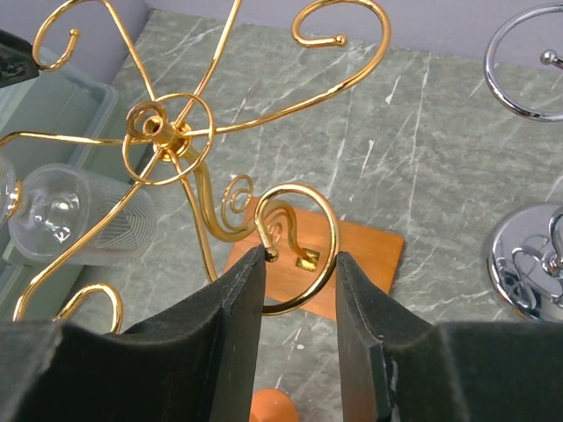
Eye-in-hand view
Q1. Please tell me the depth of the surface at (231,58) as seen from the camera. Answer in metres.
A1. Approximately 0.651 metres.

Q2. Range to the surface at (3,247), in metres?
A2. Approximately 0.486 metres.

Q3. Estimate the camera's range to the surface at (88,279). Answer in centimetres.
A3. Approximately 60.2 centimetres.

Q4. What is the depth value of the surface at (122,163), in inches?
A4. Approximately 23.5 inches.

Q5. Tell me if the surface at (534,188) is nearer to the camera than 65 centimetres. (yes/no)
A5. Yes.

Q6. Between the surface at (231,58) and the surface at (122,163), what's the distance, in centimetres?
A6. Approximately 24.9 centimetres.

